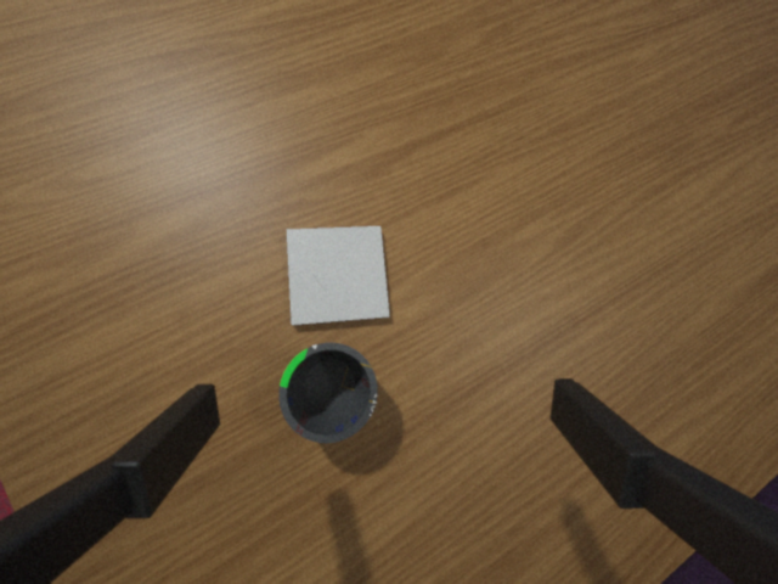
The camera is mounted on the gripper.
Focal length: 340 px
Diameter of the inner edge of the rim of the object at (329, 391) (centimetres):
4.0 centimetres
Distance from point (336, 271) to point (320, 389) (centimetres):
6.9 centimetres
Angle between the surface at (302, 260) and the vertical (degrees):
90°
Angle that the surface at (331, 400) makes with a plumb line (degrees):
90°
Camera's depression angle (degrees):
77°
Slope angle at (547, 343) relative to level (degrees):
0°
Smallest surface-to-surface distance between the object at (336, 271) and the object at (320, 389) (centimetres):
1.6 centimetres
